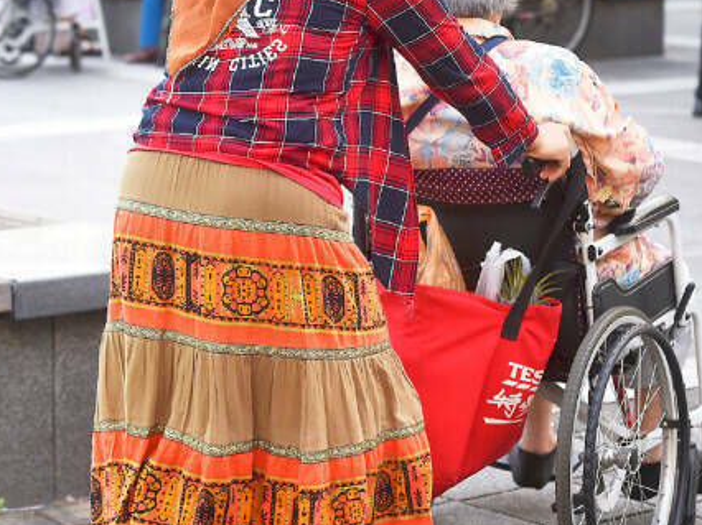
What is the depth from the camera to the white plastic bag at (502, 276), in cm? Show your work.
Edge pixels: (513, 248), (489, 300)
Real size across the view ≈ 12.4 cm
Apparent size = √((513 - 489)² + (300 - 248)²) = 57 px
Focal length ≈ 2020 px
Depth = focal length · real size / apparent size = 2020 · 12.4 / 57 = 439.4 cm
